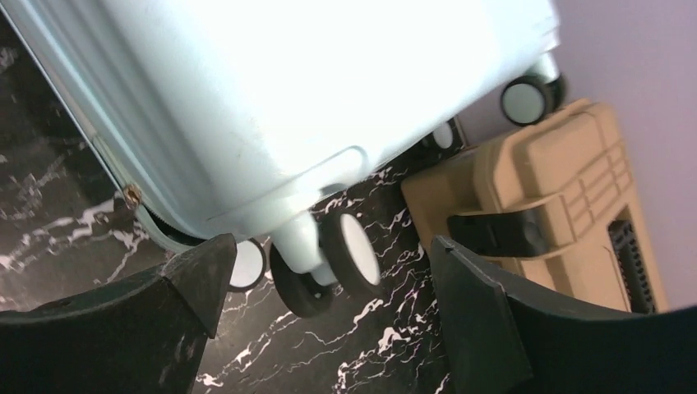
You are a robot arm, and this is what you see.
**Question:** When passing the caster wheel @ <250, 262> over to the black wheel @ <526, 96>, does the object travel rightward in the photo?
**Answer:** yes

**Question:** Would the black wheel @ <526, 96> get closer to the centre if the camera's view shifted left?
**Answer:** no

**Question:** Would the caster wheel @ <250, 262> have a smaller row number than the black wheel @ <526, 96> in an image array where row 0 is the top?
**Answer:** no

